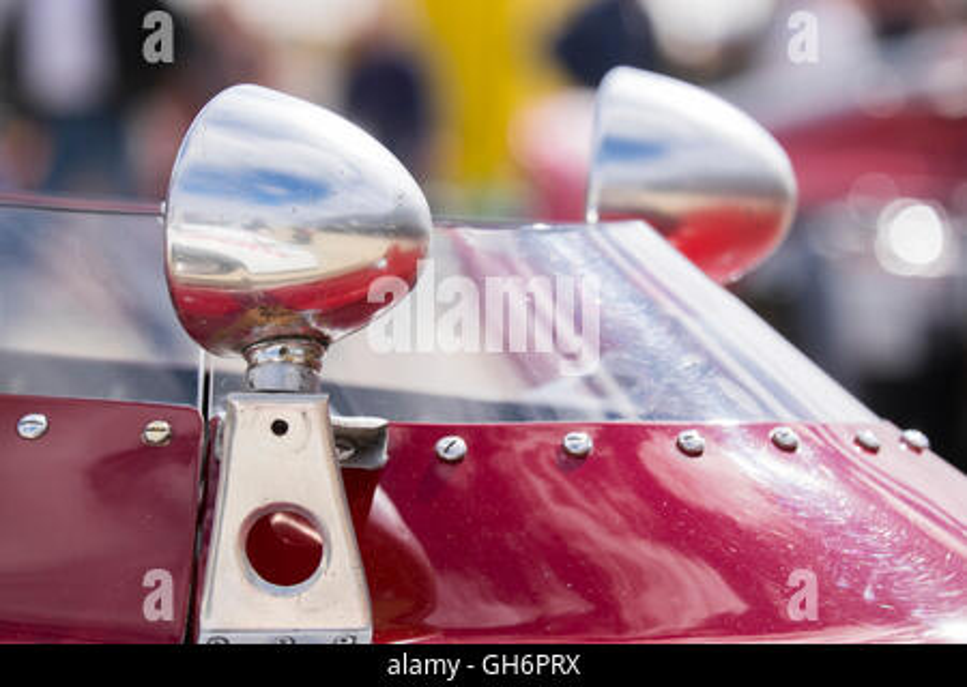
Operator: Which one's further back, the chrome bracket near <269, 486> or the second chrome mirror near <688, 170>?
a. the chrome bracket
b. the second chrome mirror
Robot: b
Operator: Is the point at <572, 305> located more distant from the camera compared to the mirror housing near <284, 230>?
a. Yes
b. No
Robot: a
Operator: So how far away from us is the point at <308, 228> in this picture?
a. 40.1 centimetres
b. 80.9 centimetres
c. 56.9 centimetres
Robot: b
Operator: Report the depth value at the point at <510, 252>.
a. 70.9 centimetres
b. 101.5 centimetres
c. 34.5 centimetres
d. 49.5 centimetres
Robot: b
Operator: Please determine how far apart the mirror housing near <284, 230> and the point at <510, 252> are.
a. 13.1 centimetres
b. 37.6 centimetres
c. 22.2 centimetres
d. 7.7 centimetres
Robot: c
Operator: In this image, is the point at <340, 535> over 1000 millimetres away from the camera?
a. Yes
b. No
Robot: b
